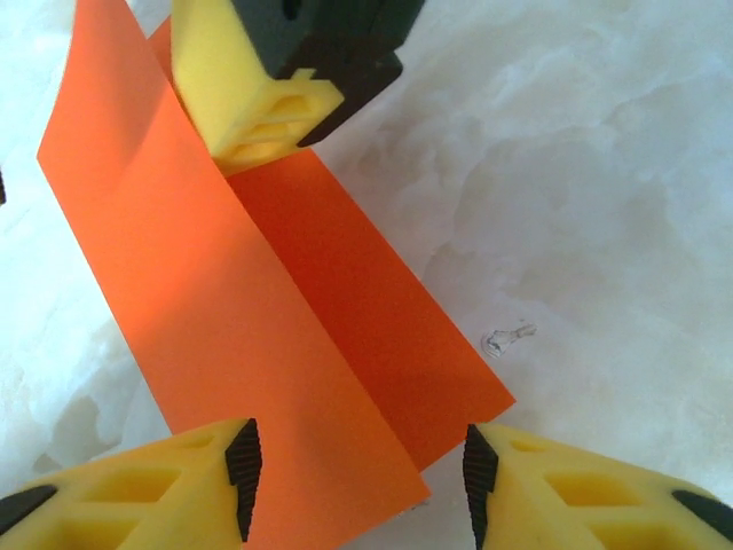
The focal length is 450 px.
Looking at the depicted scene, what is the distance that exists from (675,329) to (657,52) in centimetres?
7.2

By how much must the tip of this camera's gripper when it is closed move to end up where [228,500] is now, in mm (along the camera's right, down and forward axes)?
(-23, 3, -18)

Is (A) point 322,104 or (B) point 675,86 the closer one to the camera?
(A) point 322,104

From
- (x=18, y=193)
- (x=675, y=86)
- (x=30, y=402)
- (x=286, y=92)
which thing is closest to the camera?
(x=286, y=92)

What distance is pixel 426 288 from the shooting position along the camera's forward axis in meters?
0.130

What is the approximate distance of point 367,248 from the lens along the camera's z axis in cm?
13.8

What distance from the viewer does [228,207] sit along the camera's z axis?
111mm

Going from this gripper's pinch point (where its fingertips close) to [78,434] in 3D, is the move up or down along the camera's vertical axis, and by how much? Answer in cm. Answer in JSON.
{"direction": "down", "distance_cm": 2.5}

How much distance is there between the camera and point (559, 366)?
0.376 feet

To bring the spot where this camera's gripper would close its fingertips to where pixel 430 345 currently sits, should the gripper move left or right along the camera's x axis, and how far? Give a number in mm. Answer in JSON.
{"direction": "right", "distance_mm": 19}

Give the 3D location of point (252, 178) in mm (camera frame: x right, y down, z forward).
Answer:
(-36, -34, 153)

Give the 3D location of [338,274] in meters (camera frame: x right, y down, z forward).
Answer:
(-0.006, -0.001, 0.139)

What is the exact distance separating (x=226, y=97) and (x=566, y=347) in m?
0.098

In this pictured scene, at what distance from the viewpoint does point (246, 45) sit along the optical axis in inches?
2.91

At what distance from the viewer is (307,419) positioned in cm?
10.4

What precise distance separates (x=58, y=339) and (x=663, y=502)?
202mm

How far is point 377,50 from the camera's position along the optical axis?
69 millimetres

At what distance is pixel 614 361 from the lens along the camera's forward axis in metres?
0.110

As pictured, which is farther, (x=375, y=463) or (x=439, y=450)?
(x=439, y=450)

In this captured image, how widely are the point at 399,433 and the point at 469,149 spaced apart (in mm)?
84

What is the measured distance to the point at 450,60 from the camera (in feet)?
0.451

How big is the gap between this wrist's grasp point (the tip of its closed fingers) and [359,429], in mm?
3

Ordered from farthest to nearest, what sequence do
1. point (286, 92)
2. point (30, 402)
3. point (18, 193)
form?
point (18, 193)
point (30, 402)
point (286, 92)

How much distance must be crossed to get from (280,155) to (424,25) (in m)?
0.072

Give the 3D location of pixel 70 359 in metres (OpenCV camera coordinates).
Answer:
(-0.114, 0.032, 0.176)

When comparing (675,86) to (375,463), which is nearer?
(375,463)

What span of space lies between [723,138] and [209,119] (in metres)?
0.122
